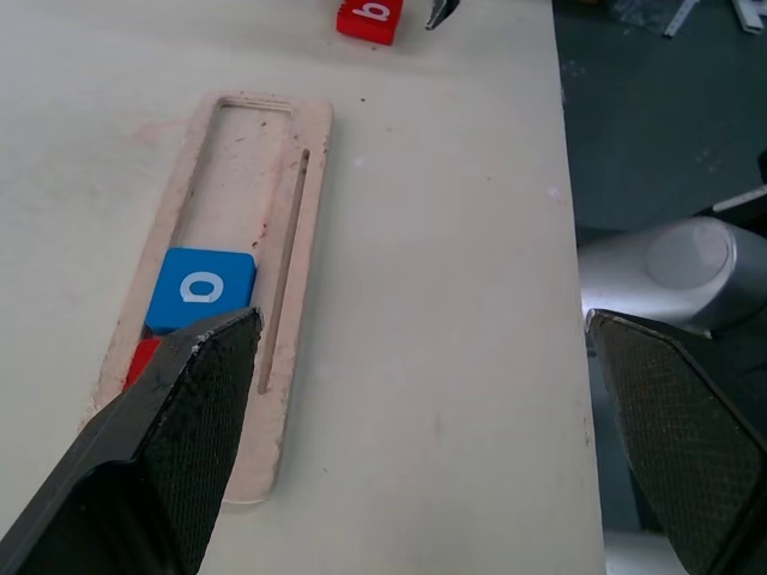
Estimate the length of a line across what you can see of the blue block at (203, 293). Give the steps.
Physical size ≈ 3.3 cm
Opposite edges: (155, 289), (250, 297)
Size in pixels = sqrt((250 - 155)^2 + (297 - 289)^2) = 95 px
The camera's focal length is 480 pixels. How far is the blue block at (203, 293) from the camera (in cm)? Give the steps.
Depth = focal length * physical size / size in pixels = 480 * 3.3 / 95 = 16.7 cm
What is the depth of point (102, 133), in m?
0.203
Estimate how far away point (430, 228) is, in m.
0.197
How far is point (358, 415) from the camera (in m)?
0.158
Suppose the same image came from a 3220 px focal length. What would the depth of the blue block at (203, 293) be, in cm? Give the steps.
Depth = focal length * physical size / size in pixels = 3220 * 3.3 / 95 = 111.9 cm
